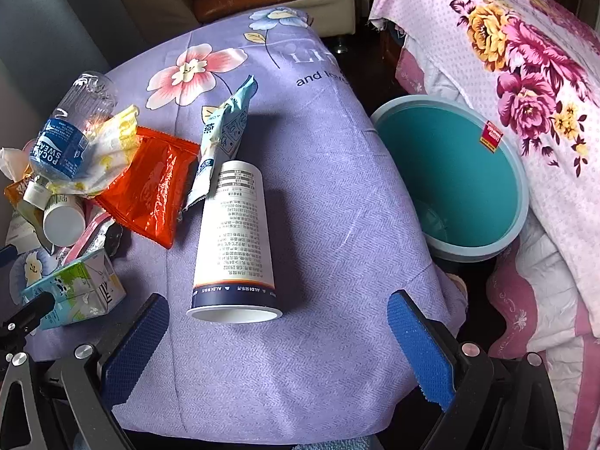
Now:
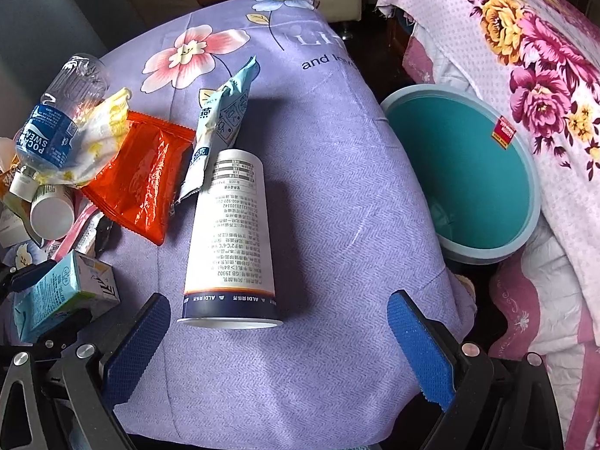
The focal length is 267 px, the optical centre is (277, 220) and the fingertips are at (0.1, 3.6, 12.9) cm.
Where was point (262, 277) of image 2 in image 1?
[262, 271]
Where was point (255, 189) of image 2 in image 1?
[255, 195]
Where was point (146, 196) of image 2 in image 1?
[156, 204]
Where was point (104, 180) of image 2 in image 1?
[116, 189]
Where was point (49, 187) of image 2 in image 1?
[61, 196]
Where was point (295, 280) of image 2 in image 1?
[293, 277]
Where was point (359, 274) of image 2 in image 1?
[352, 270]
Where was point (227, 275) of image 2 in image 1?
[232, 269]
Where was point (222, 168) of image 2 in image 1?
[226, 177]
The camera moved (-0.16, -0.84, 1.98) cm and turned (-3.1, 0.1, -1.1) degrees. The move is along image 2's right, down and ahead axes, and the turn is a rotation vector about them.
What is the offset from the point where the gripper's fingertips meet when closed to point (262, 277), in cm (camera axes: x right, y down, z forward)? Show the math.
In image 1: (262, 271)
Lens distortion: small
With the camera's turn undone = (262, 271) rotated by (3.1, -0.1, 1.1) degrees = (261, 256)
Shift in y = 256 - 277 = -21 px
Pixels from centre = 256 - 220 = 36 px
Depth = (focal length * move down - pixels from centre * move ahead) / shift = (267 * (-0.84) - 36 * 1.98) / (-21) = (-224.28 - 71.28) / (-21) = -295.56 / (-21) = 14.1 cm
Right of the camera = (x - centre x) * depth / focal length = (262 - 277) * 14.1 / 267 = -0.8 cm
Down from the camera = (y - centre y) * depth / focal length = (277 - 220) * 14.1 / 267 = 3.0 cm
Offset = (right, down, depth) - fingertips = (-0.8, 3.0, 14.1) - (0.1, 3.6, 12.9) = (-0.9, -0.6, 1.2) cm
Would closing now pinch that exact spot? maybe
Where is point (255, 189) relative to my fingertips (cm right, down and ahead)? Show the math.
In image 1: (255, 195)
Lens distortion: small
With the camera's turn undone = (255, 195) rotated by (3.1, -0.1, 1.1) degrees = (255, 180)
Shift in y = 180 - 189 = -9 px, too small to triangulate
Estimated depth: about 16.3 cm
Right of the camera = (x - centre x) * depth / focal length = (255 - 277) * 16.3 / 267 = -1.3 cm
Down from the camera = (y - centre y) * depth / focal length = (189 - 220) * 16.3 / 267 = -1.9 cm
Offset = (right, down, depth) - fingertips = (-1.3, -1.9, 16.3) - (0.1, 3.6, 12.9) = (-1.4, -5.5, 3.4) cm
Would closing now pinch that exact spot? no
